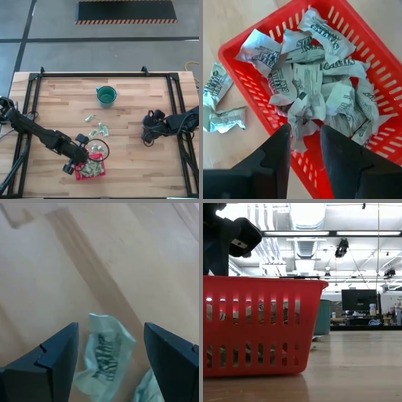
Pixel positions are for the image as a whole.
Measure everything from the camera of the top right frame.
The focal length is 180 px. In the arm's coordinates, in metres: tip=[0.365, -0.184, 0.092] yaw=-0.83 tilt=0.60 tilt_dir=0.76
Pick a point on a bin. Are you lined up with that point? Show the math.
Bin: pixel (258, 88)
Going straight down, the gripper lands at: (301, 137)
Error right in the image ≈ -0.041 m
Error up in the image ≈ 0.044 m
Image right, in the arm's axes = (cos(yaw), sin(yaw)) = (cos(-0.83), sin(-0.83)) = (0.675, -0.738)
Image up, in the arm's axes = (-sin(yaw), cos(yaw)) = (0.738, 0.675)
Move = error right * image right + error up * image up = -0.041 * (0.675, -0.738) + 0.044 * (0.738, 0.675) = (0.005, 0.060) m
New position = tip + move = (0.365, -0.184) + (0.005, 0.060) = (0.370, -0.124) m
Length of the move = sqrt(0.005^2 + 0.060^2) = 0.060 m
Lined up (within 0.02 m)? 0.060 >= 0.02, so no
